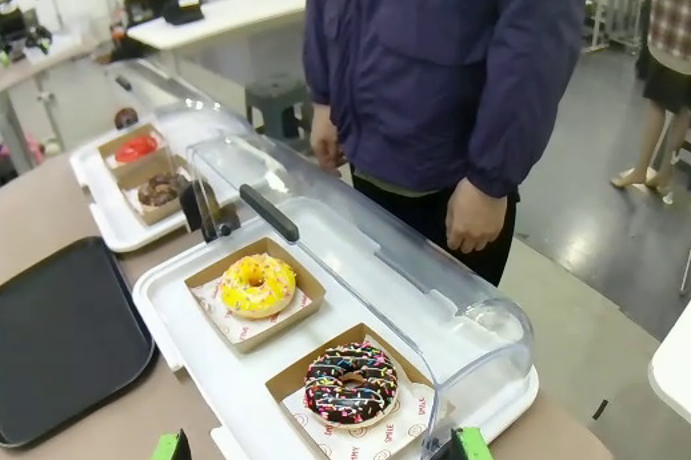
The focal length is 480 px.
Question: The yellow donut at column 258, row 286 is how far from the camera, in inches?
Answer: 23.7

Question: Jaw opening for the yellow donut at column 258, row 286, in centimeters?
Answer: 9.0

